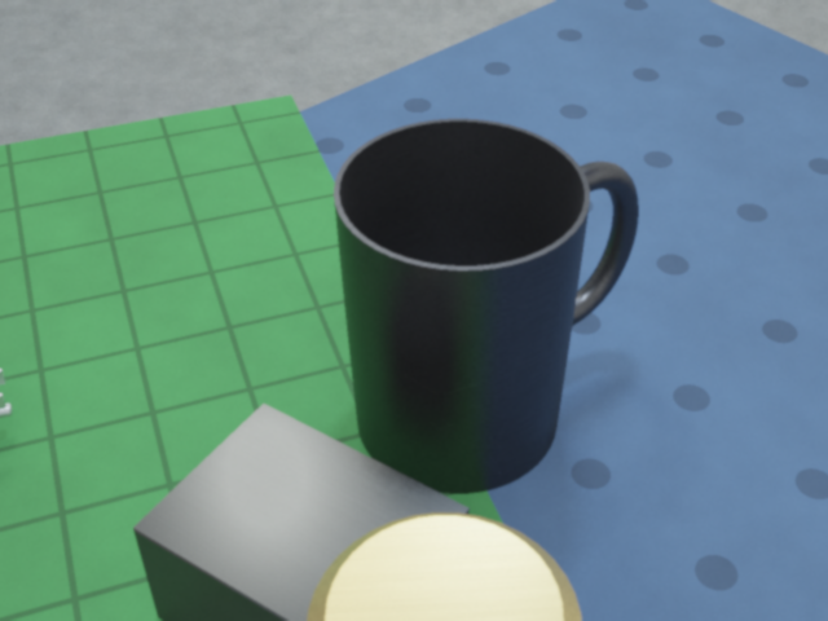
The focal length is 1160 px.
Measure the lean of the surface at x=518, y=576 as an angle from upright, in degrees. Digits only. 90
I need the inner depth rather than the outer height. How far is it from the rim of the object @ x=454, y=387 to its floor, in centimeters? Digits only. 10
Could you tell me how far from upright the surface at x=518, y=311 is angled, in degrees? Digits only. 1
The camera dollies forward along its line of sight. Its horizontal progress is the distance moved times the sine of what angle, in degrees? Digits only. 48
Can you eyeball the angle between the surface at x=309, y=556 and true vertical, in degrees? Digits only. 90
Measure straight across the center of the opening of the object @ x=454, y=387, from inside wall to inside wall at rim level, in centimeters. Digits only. 8
